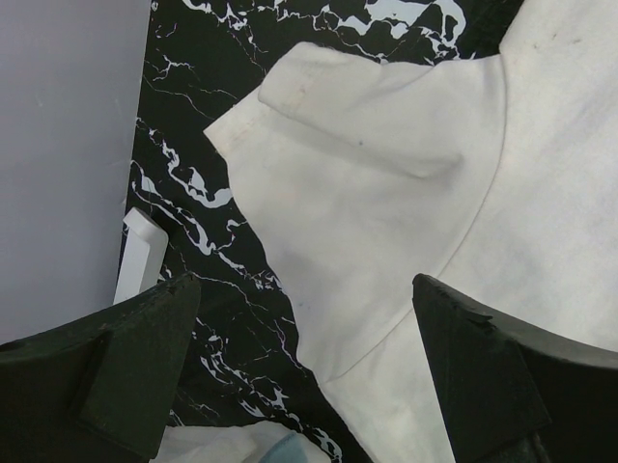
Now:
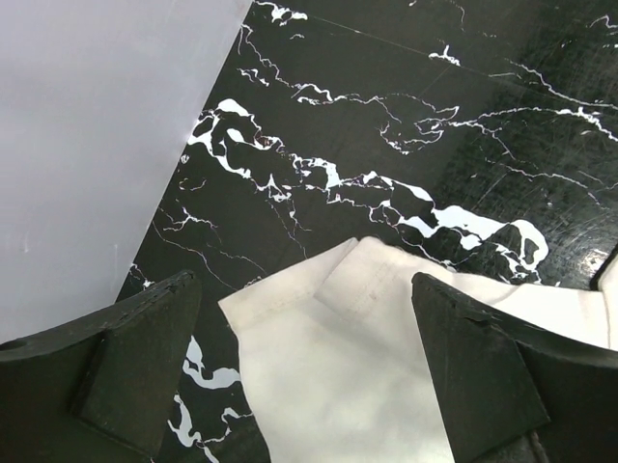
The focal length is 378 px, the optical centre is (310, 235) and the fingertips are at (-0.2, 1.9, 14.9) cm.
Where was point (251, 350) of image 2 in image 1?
[236, 168]
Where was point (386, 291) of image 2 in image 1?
[315, 85]
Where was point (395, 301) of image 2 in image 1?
[325, 94]
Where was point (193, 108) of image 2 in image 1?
out of view
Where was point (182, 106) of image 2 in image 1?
out of view
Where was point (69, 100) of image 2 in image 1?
out of view
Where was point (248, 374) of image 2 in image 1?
[237, 189]
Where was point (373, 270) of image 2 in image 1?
[303, 68]
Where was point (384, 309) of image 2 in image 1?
[314, 100]
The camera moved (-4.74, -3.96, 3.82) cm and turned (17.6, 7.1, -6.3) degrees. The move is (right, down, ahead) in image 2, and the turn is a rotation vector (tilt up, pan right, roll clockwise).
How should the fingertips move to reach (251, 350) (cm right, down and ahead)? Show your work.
Match in image 1: (236, 168)
Lens distortion: small
Corrected for the turn = (236, 168) rotated by (-17.6, -7.1, 6.3) degrees = (188, 274)
Shift in y = 274 − 350 = -76 px
Pixels from centre = 274 − 235 = 39 px
Depth = (focal length × move down − pixels from centre × move ahead) / shift = (378 × (-3.96) − 39 × 3.82) / (-76) = (-1496.88 − 148.98) / (-76) = -1645.86 / (-76) = 21.7 cm
Right of the camera = (x − centre x) × depth / focal length = (251 − 310) × 21.7 / 378 = -3.4 cm
Down from the camera = (y − centre y) × depth / focal length = (350 − 235) × 21.7 / 378 = 6.6 cm
From the fingertips = (right, down, depth) − fingertips = (-3.4, 6.6, 21.7) − (-0.2, 1.9, 14.9) = (-3.2, 4.7, 6.8) cm
Between the fingers? no
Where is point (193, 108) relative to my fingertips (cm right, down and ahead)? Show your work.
Match in image 1: out of view, so can't triangulate
Estimated depth ≈ 24.5 cm
Right of the camera = (x − centre x) × depth / focal length = (193 − 310) × 24.5 / 378 = -7.6 cm
Down from the camera = (y − centre y) × depth / focal length = (108 − 235) × 24.5 / 378 = -8.2 cm
From the fingertips = (right, down, depth) − fingertips = (-7.6, -8.2, 24.5) − (-0.2, 1.9, 14.9) = (-7.4, -10.1, 9.6) cm
Between the fingers? no
